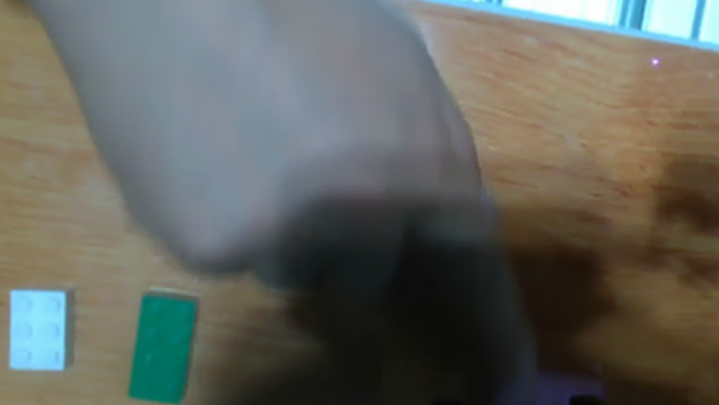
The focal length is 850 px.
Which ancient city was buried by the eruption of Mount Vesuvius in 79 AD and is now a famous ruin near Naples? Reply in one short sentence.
The city was Pompeii.
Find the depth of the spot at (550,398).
0.276 metres
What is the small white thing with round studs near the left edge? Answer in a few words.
A toy building brick
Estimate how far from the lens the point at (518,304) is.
0.267 metres
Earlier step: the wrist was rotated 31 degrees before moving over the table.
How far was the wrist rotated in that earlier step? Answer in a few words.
31 degrees
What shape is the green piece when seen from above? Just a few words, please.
A rectangle
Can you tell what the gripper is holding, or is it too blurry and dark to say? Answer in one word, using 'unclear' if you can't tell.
Unclear
